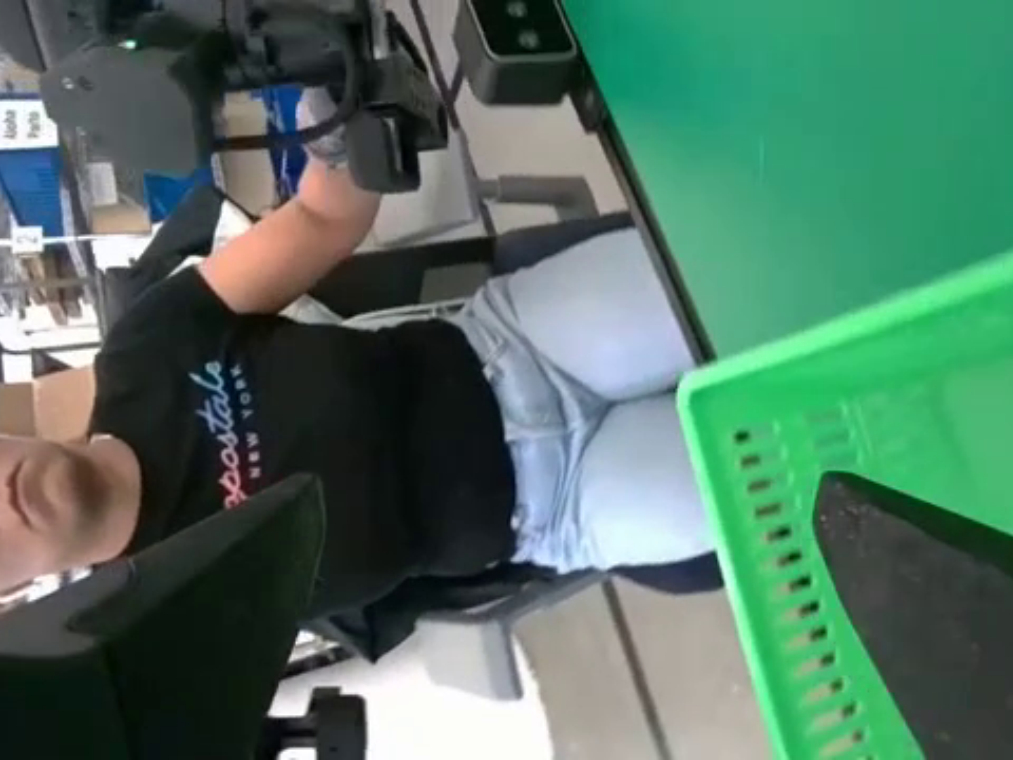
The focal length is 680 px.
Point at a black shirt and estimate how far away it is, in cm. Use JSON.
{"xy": [247, 400], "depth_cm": 63.9}
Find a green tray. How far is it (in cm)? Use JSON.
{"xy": [978, 391], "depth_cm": 17.3}
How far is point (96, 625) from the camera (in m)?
0.060
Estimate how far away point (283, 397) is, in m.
0.650
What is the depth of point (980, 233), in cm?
16.6
